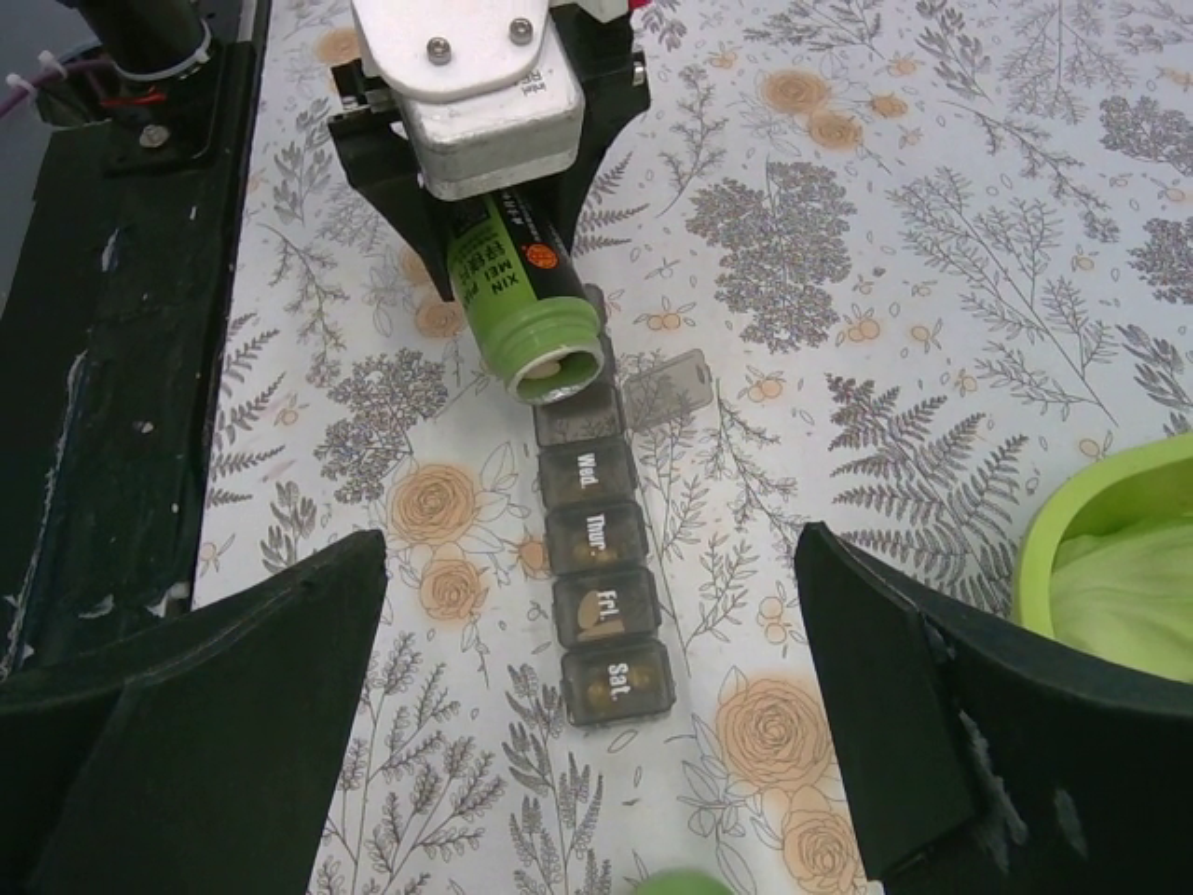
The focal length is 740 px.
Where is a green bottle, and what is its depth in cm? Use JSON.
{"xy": [515, 284], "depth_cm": 27.9}
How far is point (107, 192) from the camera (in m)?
0.446
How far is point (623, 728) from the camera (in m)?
0.279
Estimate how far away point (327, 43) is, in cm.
49.7
